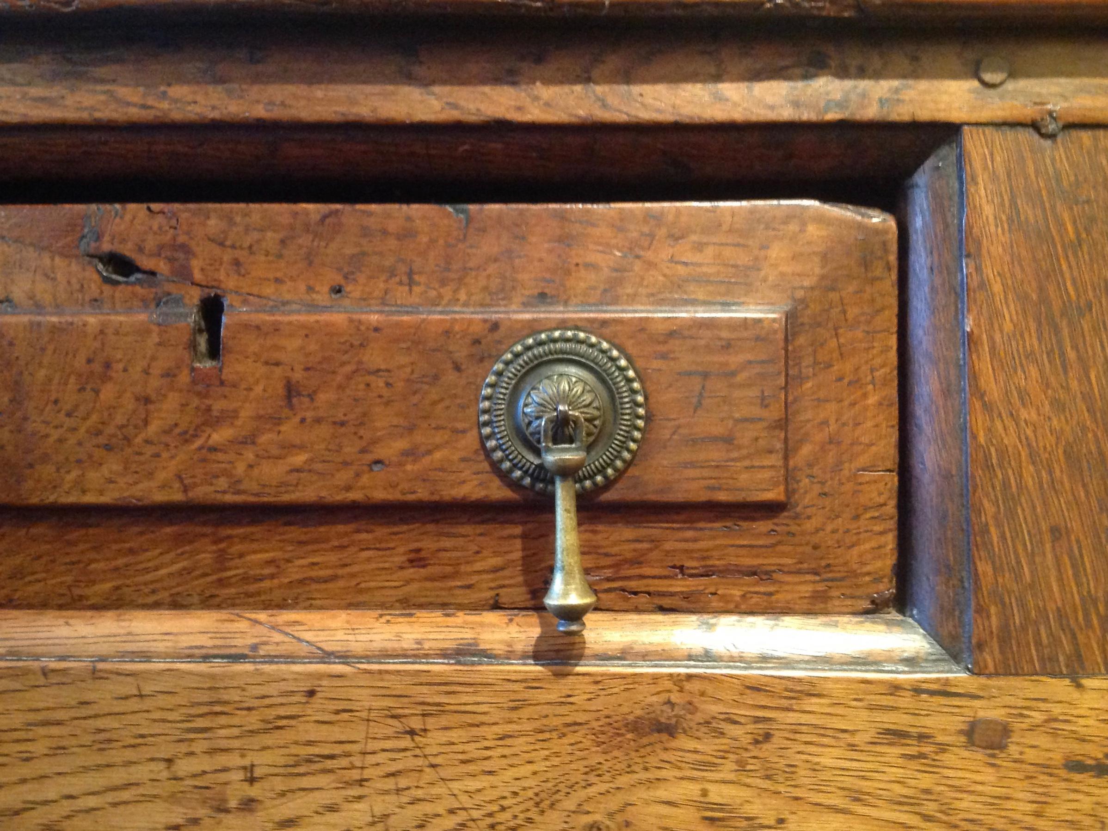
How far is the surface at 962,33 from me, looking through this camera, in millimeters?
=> Roughly 236 mm.
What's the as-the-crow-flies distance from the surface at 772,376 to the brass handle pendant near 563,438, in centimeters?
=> The distance is about 5.7 cm.
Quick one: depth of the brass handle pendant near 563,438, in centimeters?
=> Roughly 23.3 cm.
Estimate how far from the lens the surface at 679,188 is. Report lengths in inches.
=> I'd say 10.2 in.
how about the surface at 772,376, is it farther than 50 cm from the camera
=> nope
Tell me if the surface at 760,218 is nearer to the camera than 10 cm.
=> nope
